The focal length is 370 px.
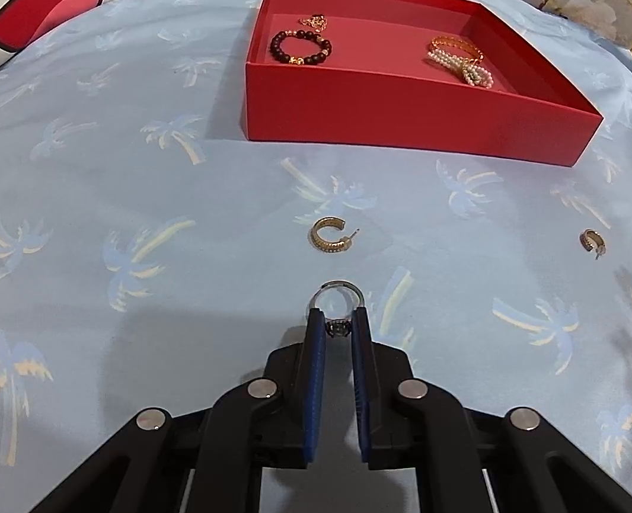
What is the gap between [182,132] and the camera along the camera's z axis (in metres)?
0.198

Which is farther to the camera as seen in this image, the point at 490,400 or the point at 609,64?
the point at 609,64

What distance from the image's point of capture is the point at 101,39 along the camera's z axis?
275 millimetres

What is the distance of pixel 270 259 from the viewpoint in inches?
5.99

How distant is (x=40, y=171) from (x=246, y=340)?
6.56 inches

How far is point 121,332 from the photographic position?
125 mm

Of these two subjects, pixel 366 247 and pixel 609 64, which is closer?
pixel 366 247

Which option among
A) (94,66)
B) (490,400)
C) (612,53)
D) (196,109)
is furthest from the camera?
(612,53)

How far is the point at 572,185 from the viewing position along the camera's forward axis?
0.681ft

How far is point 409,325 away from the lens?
0.139 m

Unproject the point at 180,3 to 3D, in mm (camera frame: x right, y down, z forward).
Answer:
(-156, -273, 311)

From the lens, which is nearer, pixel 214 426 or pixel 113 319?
pixel 214 426

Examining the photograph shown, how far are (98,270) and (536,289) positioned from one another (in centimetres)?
20.2

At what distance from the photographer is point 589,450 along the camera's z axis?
105 millimetres

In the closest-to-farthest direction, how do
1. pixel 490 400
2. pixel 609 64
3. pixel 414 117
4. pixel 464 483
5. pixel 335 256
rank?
pixel 464 483 → pixel 490 400 → pixel 335 256 → pixel 414 117 → pixel 609 64

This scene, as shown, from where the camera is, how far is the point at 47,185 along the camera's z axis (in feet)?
0.538

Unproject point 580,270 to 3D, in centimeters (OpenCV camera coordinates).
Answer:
(14.5, 1.1, 16.3)

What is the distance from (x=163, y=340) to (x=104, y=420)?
0.129 ft

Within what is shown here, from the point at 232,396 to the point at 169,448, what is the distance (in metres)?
0.020

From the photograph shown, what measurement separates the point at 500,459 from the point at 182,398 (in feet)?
0.326

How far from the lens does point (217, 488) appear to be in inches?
2.11

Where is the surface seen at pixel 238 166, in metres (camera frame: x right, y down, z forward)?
(-0.041, -0.047, 0.185)

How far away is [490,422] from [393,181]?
0.464 feet
